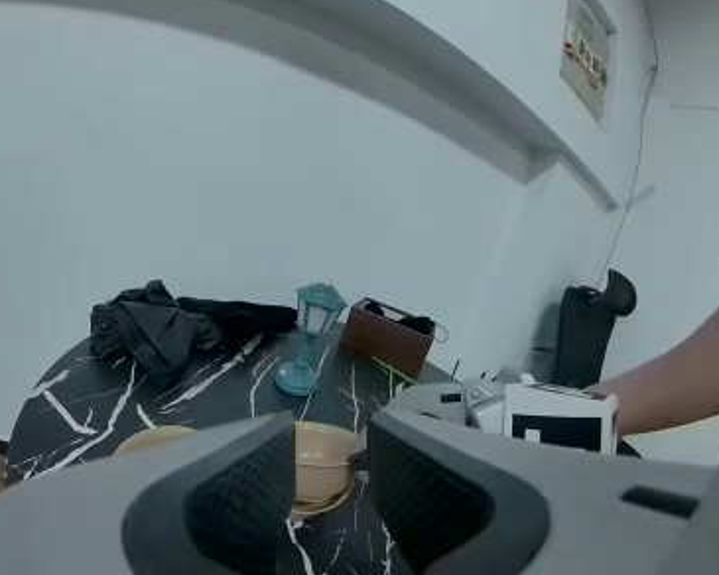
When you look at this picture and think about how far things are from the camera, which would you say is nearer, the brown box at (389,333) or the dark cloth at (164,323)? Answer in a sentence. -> Depth-wise, of the brown box at (389,333) and the dark cloth at (164,323), the nearer is the dark cloth.
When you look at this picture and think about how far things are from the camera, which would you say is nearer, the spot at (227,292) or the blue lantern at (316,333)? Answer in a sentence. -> Depth-wise, of the spot at (227,292) and the blue lantern at (316,333), the nearer is the blue lantern at (316,333).
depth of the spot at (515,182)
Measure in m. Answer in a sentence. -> The range from the camera to the spot at (515,182) is 1.038m.
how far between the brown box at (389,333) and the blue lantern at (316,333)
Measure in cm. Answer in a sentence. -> Between the brown box at (389,333) and the blue lantern at (316,333), the distance is 25.6cm.
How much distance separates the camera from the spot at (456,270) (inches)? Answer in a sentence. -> Along the camera's viewing axis, the spot at (456,270) is 41.3in out.
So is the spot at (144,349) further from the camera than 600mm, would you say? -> No
